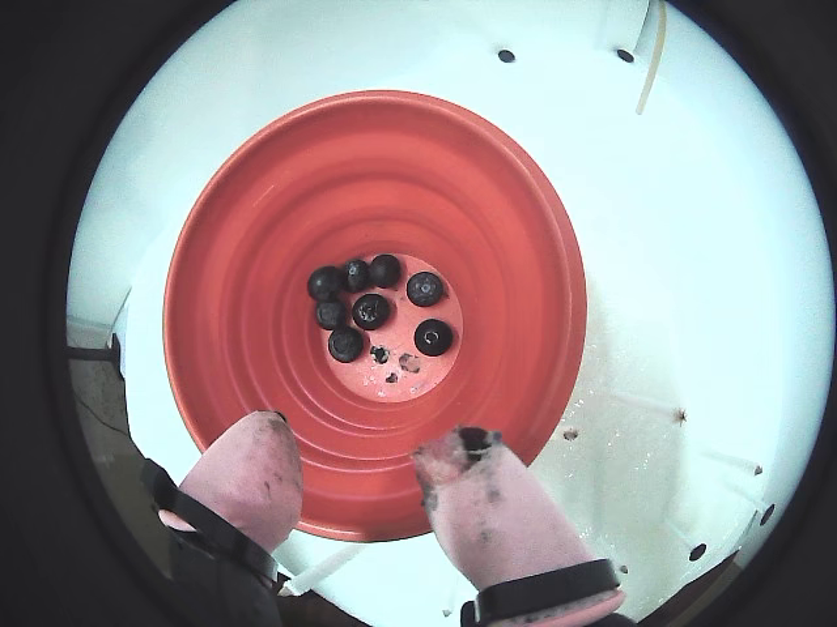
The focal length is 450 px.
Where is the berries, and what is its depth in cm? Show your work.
Pixel: (370, 311)
Opposite edges: (352, 311), (390, 311)
Span in pixels = 390 - 352 = 38 px
Physical span ≈ 1.8 cm
Distance from the camera = focal length · physical span / span in pixels = 450 · 1.8 / 38 = 21.3 cm
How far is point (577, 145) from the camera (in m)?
0.194
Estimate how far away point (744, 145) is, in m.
0.177
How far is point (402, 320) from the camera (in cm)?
21.2
